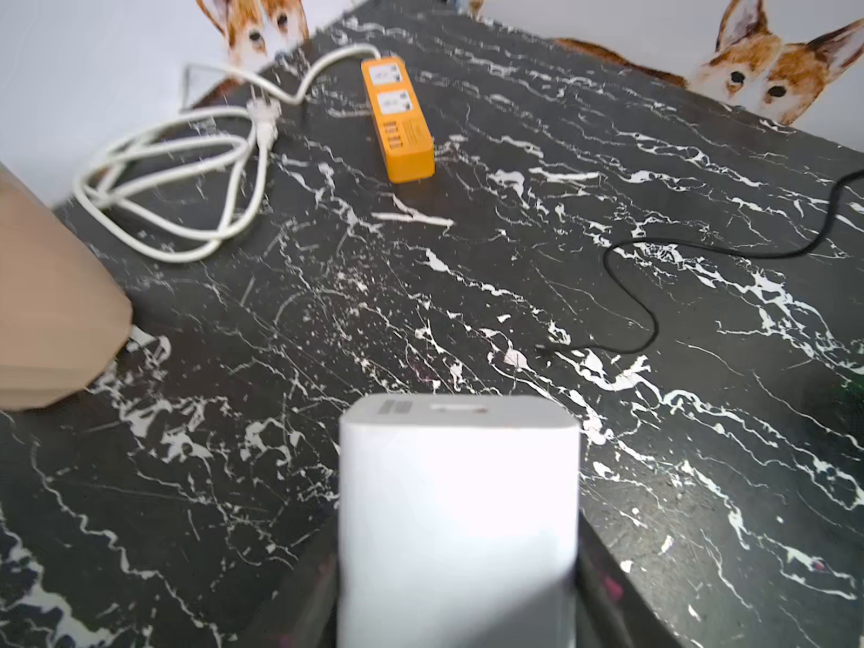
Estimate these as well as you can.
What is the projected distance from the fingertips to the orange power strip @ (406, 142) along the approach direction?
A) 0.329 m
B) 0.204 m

A

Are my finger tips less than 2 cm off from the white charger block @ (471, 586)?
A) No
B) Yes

A

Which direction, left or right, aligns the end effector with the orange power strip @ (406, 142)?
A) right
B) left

B

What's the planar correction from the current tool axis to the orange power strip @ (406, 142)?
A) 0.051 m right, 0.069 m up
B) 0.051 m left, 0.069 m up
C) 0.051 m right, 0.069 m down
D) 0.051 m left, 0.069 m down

B

